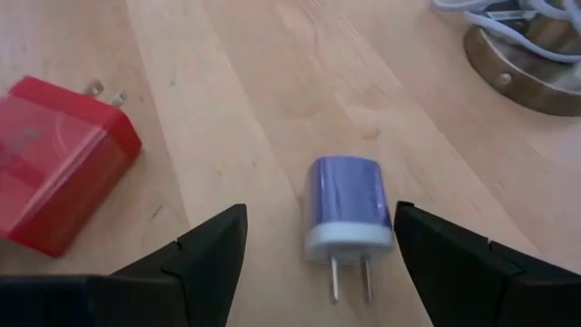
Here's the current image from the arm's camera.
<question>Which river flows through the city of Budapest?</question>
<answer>The Danube</answer>
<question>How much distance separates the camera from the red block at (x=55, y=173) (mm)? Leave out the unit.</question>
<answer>98</answer>
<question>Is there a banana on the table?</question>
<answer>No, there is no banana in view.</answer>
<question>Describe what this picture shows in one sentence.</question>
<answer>Two black gripper fingers reach toward a small blue and white plug-like object with two metal prongs on a light wooden surface, with a red block-shaped object to the left and a round metal object with a pale cord at the upper right.</answer>
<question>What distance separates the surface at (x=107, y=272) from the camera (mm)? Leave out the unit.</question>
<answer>108</answer>
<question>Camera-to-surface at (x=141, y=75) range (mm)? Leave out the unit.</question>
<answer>159</answer>
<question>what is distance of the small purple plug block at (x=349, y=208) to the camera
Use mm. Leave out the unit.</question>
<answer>102</answer>
